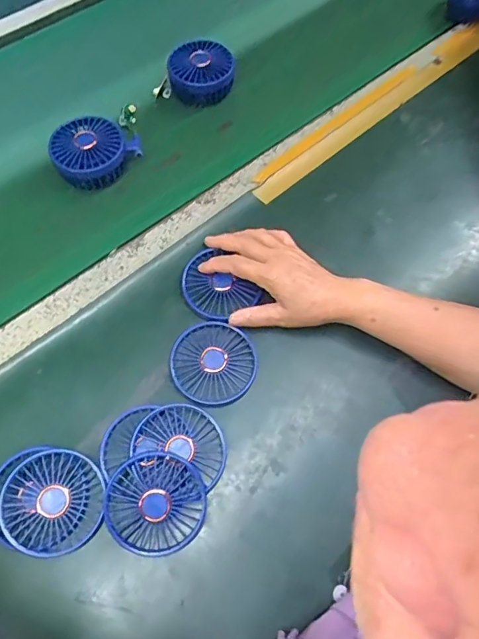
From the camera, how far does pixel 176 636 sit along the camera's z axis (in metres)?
0.403

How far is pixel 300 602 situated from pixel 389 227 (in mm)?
411

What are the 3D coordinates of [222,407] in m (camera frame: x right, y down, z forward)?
(-0.017, 0.087, 0.472)

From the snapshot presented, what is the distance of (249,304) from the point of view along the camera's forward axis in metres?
0.510

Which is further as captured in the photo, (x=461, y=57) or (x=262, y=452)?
(x=461, y=57)

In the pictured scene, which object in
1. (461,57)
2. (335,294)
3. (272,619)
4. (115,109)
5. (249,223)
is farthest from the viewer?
(115,109)

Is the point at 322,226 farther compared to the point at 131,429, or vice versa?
the point at 322,226

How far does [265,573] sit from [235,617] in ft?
0.139

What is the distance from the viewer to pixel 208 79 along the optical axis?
61.1 cm

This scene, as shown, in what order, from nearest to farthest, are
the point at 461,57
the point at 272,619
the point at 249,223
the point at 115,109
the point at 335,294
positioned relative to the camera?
the point at 272,619, the point at 335,294, the point at 249,223, the point at 461,57, the point at 115,109

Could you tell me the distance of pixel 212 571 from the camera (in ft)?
1.372

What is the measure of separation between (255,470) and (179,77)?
0.492 metres

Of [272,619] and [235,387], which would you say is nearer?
[272,619]

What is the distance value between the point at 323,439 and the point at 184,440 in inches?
5.38

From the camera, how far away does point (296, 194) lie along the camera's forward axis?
1.883ft

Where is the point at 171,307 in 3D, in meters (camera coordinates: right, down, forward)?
(-0.072, -0.013, 0.508)

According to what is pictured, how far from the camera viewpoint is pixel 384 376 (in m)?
0.498

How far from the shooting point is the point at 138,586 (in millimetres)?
415

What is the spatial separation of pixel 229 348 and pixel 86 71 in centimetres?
103.8

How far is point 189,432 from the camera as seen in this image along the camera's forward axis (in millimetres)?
457

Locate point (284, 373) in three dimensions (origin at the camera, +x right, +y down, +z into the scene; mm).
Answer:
(47, 56, 490)

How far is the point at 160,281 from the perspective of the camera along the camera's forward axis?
51.2 centimetres

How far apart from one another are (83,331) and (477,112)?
678mm
